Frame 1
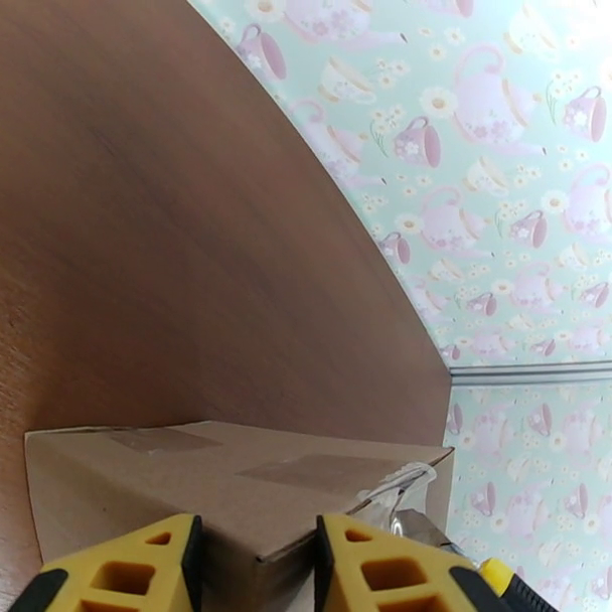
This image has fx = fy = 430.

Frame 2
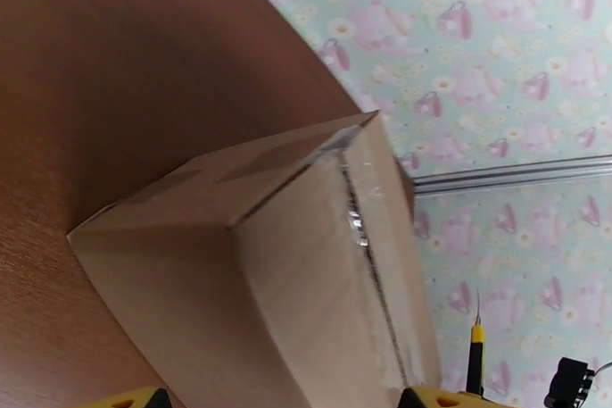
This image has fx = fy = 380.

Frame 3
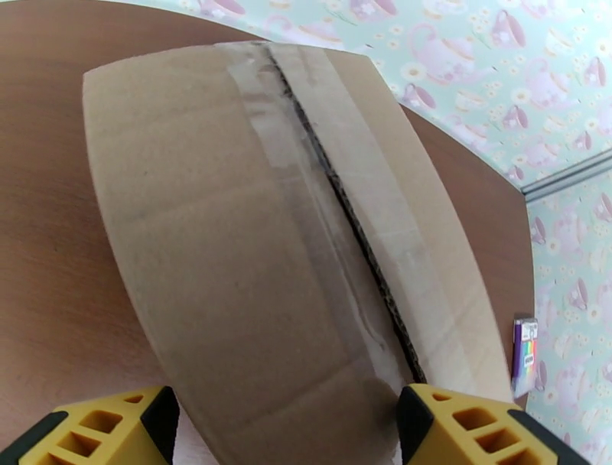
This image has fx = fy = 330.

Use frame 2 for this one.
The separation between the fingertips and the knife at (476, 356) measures twenty-nine centimetres.
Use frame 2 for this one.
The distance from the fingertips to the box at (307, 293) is five centimetres.
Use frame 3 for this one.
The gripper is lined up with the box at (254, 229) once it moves one centimetre to the left and four centimetres up.
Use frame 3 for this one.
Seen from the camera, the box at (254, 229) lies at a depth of nine centimetres.
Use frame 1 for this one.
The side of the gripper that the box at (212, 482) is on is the left.
